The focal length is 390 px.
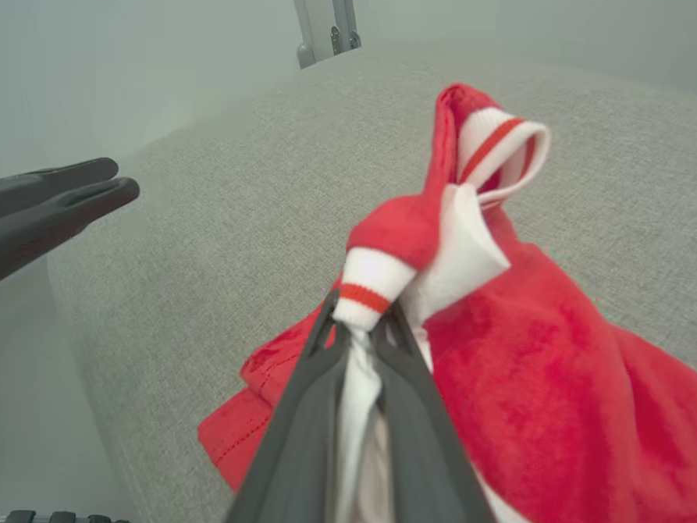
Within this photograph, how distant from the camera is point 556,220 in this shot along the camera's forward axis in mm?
213

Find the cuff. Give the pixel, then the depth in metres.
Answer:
[502, 145], 0.093 metres

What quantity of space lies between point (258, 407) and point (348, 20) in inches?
40.26

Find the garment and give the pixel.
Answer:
(549, 378)

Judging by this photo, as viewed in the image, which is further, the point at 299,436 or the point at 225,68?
the point at 225,68

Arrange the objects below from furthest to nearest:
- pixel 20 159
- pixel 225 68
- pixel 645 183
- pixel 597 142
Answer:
pixel 225 68, pixel 20 159, pixel 597 142, pixel 645 183

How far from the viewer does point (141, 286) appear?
0.255 meters

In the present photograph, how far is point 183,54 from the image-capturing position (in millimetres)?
773

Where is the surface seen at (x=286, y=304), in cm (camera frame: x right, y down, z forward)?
(-3.4, 2.4, 21.2)

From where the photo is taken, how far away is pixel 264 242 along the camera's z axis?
0.249m

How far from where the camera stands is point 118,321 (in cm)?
24.3

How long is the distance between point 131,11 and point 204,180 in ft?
1.952

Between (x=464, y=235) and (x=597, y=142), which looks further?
(x=597, y=142)

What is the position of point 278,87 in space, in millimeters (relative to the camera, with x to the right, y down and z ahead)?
(-82, -204, 450)

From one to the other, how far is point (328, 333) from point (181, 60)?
2.877 feet

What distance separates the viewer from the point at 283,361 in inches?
6.84

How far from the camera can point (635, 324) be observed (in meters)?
0.163

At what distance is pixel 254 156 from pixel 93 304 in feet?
0.550

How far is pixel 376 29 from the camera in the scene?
91.3 cm
